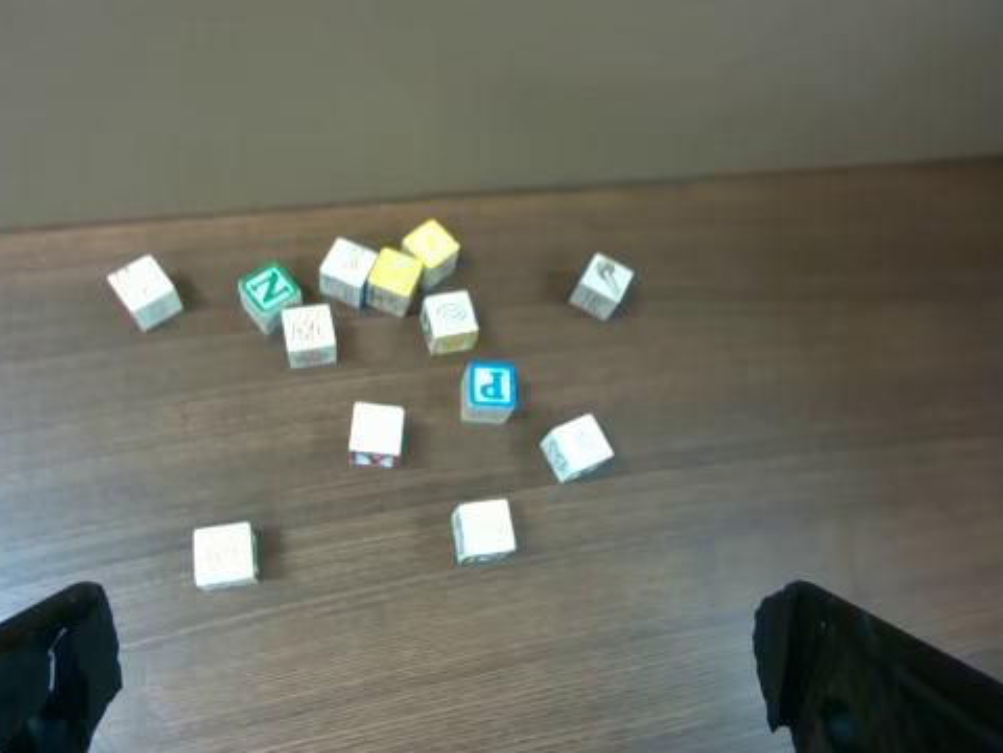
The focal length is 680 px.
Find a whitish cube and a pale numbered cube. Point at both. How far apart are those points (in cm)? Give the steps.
Whitish cube: at (481, 519), depth ≈ 39.3 cm
Pale numbered cube: at (575, 446), depth ≈ 41.9 cm
Gap across the image ≈ 7.1 cm
Depth gap = 41.9 − 39.3 = 2.6 cm
Distance = √(gap across the image² + depth gap²) = √(7.1² + 2.6²) = 7.6 cm
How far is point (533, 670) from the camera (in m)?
0.390
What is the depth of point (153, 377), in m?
0.432
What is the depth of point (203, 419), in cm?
42.5
